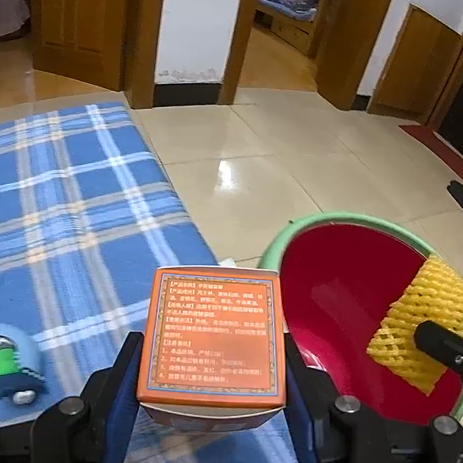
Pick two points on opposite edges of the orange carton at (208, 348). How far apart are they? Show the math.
Real size ≈ 4.3 cm
Edge pixels: (143, 347), (283, 350)
Size in pixels = √((283 − 143)² + (350 − 347)²) = 140 px
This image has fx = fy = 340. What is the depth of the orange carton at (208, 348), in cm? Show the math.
Distance from the camera = focal length × real size / size in pixels = 340 × 4.3 / 140 = 10.4 cm
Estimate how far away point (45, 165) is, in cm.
27.5
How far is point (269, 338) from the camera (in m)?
0.103
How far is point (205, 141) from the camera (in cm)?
140.2
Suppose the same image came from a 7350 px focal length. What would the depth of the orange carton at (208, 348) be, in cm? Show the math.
Distance from the camera = focal length × real size / size in pixels = 7350 × 4.3 / 140 = 225.8 cm
